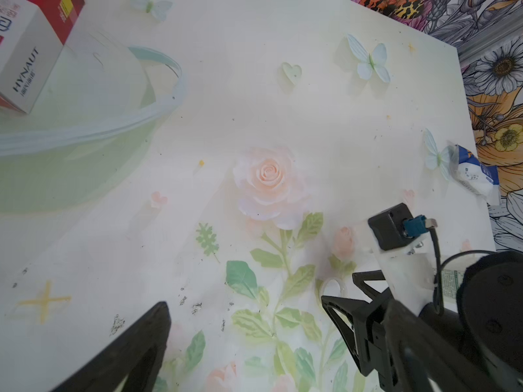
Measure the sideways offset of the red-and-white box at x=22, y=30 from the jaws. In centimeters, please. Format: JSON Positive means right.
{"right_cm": -20.8}
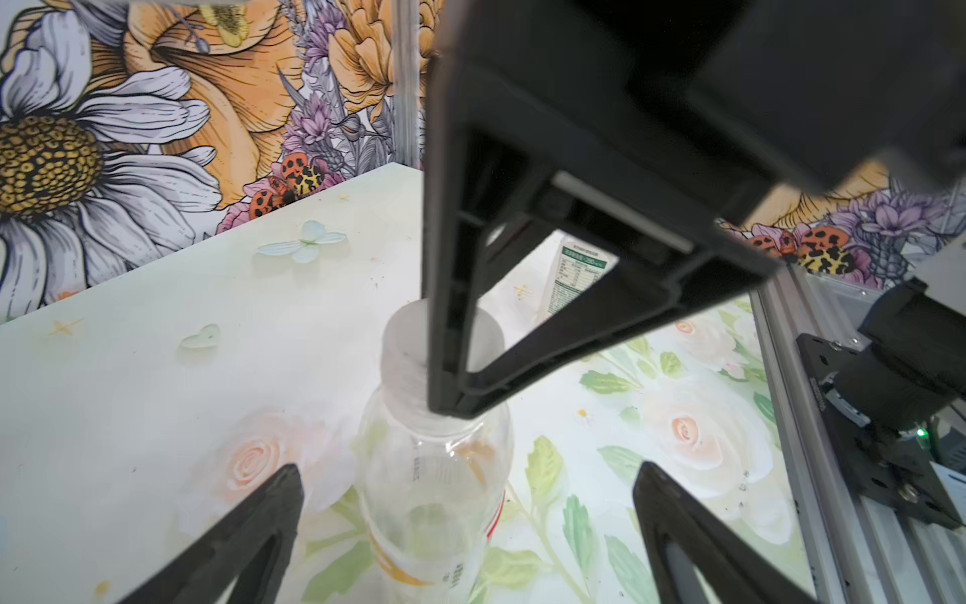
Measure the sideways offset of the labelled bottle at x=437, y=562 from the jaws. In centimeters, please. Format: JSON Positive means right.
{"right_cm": -1.4}
